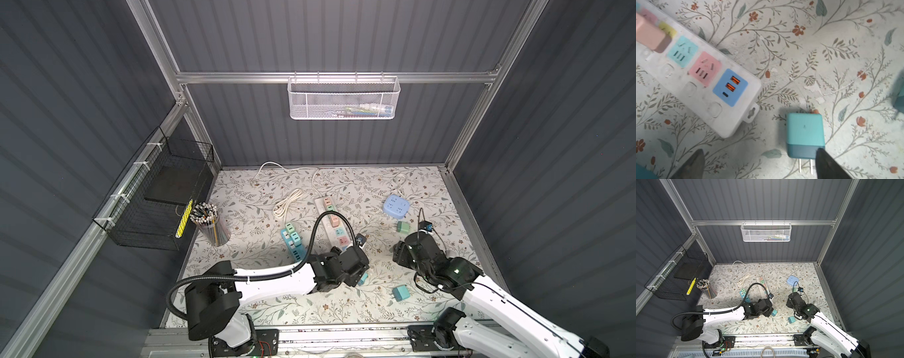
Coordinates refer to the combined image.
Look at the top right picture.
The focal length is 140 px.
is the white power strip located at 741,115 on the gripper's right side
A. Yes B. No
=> B. No
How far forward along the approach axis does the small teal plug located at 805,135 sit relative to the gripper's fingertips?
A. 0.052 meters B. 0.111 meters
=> A. 0.052 meters
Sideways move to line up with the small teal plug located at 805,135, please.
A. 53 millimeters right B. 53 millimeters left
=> A. 53 millimeters right
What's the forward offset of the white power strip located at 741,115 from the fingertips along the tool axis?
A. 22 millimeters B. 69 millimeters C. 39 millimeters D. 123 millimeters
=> B. 69 millimeters
